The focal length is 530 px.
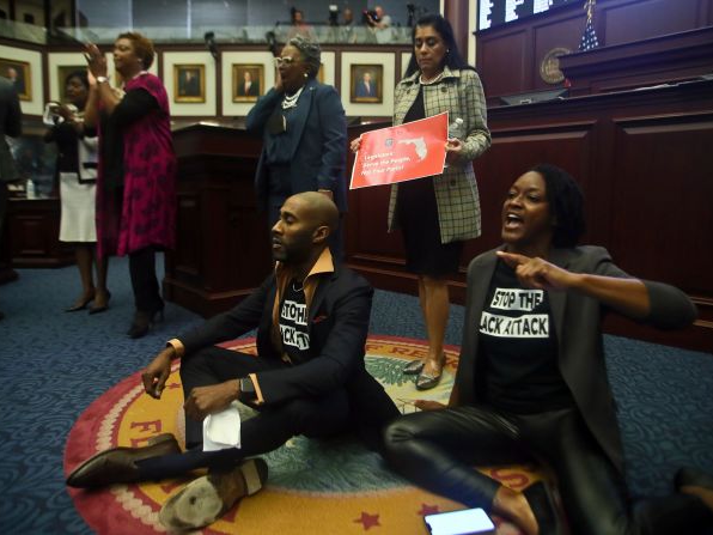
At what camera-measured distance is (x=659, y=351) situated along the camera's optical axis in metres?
2.77

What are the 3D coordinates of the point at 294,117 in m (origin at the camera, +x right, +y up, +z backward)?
(-0.29, 0.70, -2.47)

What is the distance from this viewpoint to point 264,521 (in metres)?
1.31

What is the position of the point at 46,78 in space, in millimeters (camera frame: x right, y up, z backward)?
(-4849, 2952, -8258)

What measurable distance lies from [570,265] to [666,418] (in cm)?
97

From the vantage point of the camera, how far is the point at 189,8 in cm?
1006

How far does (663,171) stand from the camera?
2.88m

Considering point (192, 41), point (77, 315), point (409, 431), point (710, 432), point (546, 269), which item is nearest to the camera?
point (546, 269)

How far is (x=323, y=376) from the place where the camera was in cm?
138

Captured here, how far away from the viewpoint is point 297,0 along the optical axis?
1017cm

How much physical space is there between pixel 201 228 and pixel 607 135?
2.53 metres

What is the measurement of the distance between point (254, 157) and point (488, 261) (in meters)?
2.30

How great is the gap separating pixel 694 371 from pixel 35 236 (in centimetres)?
613

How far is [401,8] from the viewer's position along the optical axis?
9.96 meters

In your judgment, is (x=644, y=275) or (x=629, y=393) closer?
(x=629, y=393)

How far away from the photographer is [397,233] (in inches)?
166

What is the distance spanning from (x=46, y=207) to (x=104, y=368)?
410 cm

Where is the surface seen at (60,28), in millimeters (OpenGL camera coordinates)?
(-4971, 4017, -8875)

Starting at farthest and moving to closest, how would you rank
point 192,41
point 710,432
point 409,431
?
point 192,41, point 710,432, point 409,431

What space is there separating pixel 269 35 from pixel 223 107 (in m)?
1.37

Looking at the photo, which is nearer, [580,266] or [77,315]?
[580,266]

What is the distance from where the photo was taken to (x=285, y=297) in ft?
5.48

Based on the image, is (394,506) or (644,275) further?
(644,275)
